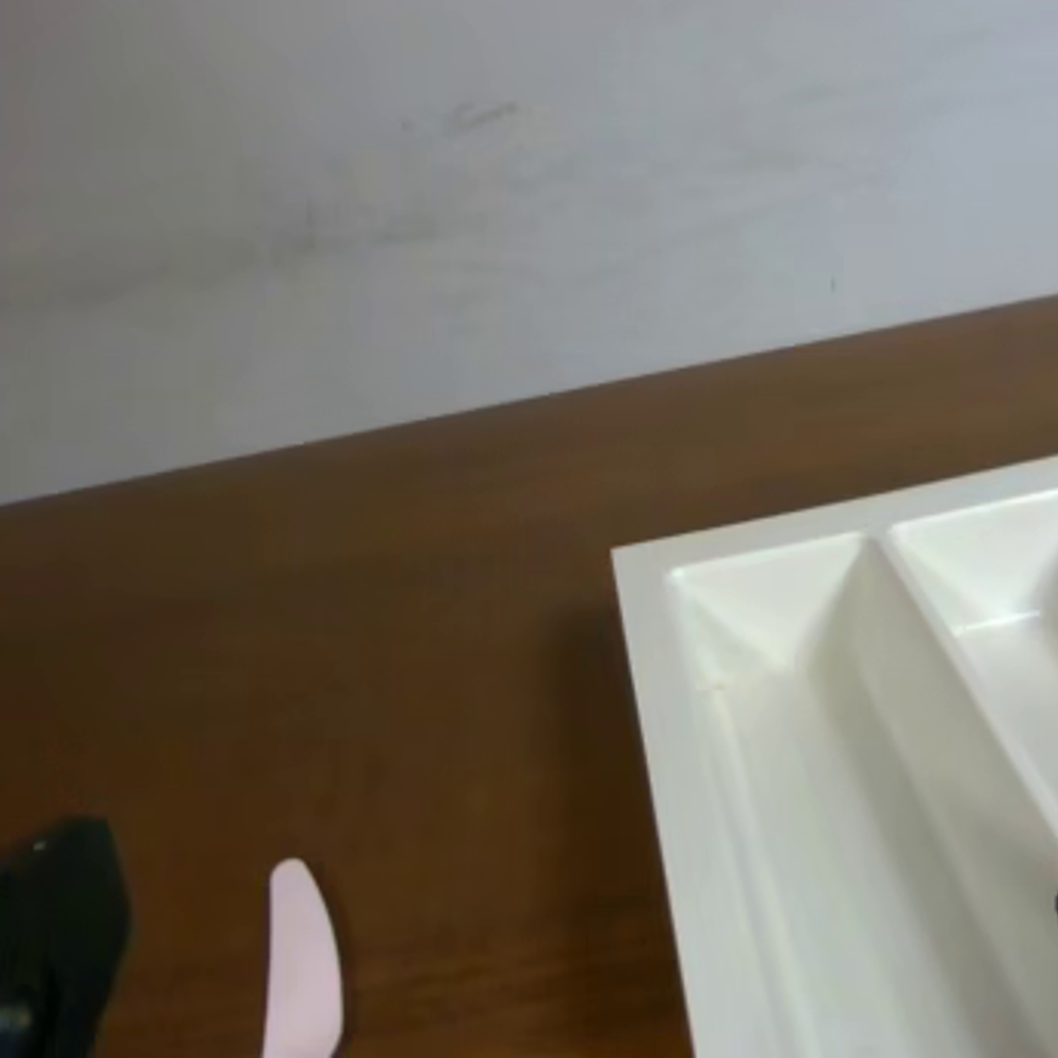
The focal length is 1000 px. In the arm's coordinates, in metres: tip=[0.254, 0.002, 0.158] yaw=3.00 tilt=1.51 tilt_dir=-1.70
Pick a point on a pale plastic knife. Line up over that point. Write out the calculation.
Pale plastic knife: pixel (302, 1001)
Spot straight below the gripper: below the image
Offset right in the image ≈ -0.117 m
Offset up in the image ≈ 0.109 m
Image right, in the arm's axes = (cos(yaw), sin(yaw)) = (cos(3.00), sin(3.00)) = (-0.990, 0.141)
Image up, in the arm's axes = (-sin(yaw), cos(yaw)) = (-0.141, -0.990)
Move = offset right · image right + offset up · image up = -0.117 · (-0.990, 0.141) + 0.109 · (-0.141, -0.990) = (0.100, -0.124) m
Target = tip + move = (0.254, 0.002) + (0.100, -0.124) = (0.354, -0.122) m
Distance to move = √(0.100² + (-0.124)²) = 0.159 m
Lined up already (within 0.02 m)? 0.159 ≥ 0.02, so no
